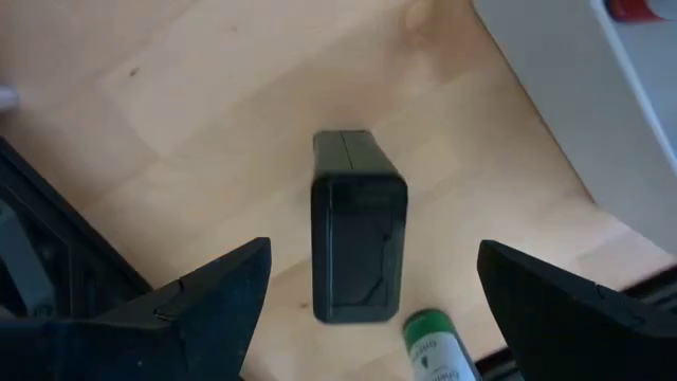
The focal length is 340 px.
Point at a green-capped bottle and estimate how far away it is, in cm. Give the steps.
Position in the image: (434, 348)
Opposite edges: (408, 357), (461, 342)
Span in the image = √((461 − 408)² + (357 − 342)²) = 55 px
Physical span ≈ 3.4 cm
Distance = focal length × physical span ÷ span in the image = 340 × 3.4 ÷ 55 = 21.0 cm
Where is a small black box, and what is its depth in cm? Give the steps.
Position in the image: (359, 222)
Opposite edges: (311, 227), (405, 227)
Span in the image = 405 − 311 = 94 px
Physical span ≈ 3.0 cm
Distance = focal length × physical span ÷ span in the image = 340 × 3.0 ÷ 94 = 10.9 cm
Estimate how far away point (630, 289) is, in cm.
24.1
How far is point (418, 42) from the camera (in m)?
0.171
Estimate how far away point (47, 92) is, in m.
0.165
